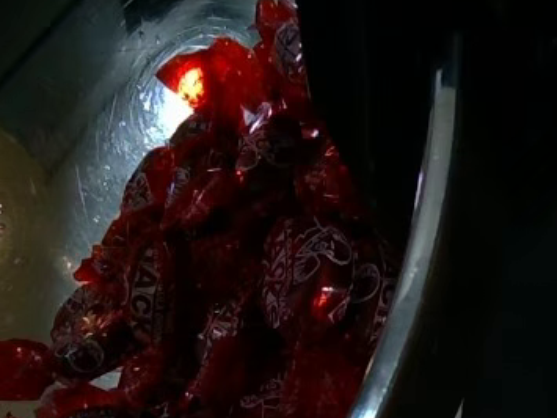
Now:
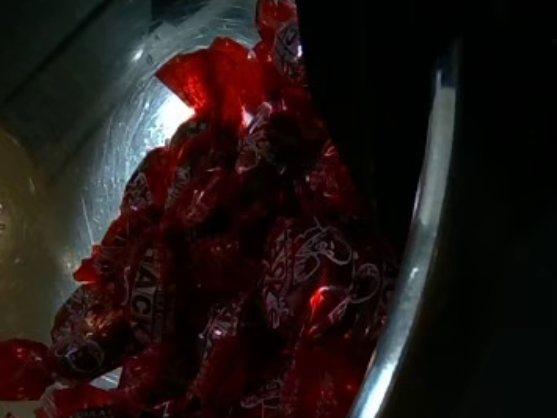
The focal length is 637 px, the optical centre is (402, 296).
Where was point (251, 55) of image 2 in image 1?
moved
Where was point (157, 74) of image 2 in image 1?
moved
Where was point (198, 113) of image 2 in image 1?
moved
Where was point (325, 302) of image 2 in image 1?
moved
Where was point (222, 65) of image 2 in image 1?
moved
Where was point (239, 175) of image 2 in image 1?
moved
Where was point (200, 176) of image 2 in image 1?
moved
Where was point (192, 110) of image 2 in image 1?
moved
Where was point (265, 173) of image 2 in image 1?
moved
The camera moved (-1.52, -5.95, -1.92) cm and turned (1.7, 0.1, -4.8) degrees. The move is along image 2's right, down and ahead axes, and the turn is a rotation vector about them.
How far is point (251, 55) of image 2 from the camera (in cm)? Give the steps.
Match in image 1: it moved, so can't triangulate
Estimated depth ~ 15.2 cm
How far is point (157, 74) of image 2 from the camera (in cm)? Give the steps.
Match in image 1: it moved, so can't triangulate
Estimated depth ~ 16.9 cm
